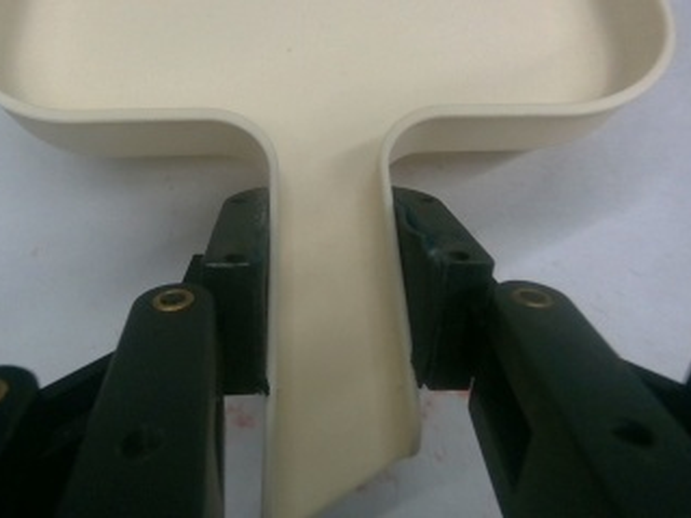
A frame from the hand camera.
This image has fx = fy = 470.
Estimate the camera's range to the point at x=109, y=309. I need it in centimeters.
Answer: 13.1 centimeters
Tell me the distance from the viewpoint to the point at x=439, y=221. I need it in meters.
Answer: 0.087 meters
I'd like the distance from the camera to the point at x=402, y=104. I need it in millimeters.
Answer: 121 millimeters
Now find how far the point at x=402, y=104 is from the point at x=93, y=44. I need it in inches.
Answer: 3.4 inches
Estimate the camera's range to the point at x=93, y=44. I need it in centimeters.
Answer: 12.3 centimeters
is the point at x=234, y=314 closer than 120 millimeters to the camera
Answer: yes
